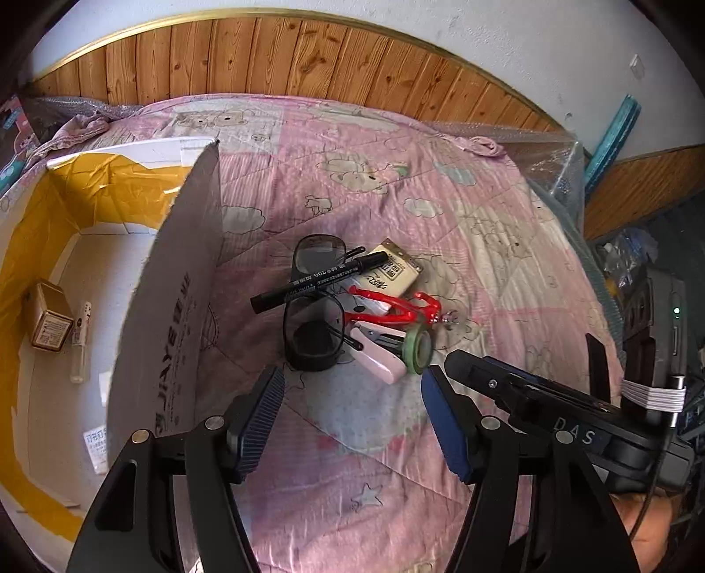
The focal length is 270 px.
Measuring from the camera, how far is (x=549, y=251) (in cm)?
46.1

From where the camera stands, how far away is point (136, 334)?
91 millimetres

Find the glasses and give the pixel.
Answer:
(313, 303)

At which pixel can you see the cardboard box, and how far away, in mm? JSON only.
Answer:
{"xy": [172, 282], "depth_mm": 131}

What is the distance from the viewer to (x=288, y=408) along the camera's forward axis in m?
0.200

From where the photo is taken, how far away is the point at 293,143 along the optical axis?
1.267 feet

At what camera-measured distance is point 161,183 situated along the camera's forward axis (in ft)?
0.607

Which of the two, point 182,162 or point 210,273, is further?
point 210,273

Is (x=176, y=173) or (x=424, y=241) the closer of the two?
(x=176, y=173)

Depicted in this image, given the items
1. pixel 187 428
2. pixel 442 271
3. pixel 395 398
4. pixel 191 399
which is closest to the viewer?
pixel 187 428

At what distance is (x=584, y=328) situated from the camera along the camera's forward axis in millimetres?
377

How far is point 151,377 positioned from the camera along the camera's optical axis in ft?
0.343

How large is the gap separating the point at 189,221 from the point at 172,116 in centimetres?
46.9

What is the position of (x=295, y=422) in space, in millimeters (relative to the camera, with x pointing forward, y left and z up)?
(196, 45, -98)

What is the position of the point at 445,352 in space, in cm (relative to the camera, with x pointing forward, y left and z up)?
(26.6, -9.6, -5.6)

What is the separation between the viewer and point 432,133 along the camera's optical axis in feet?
1.894

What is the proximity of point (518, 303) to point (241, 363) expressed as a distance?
1.192 ft

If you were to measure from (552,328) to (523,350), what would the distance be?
103mm

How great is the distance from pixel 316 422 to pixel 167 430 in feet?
0.384
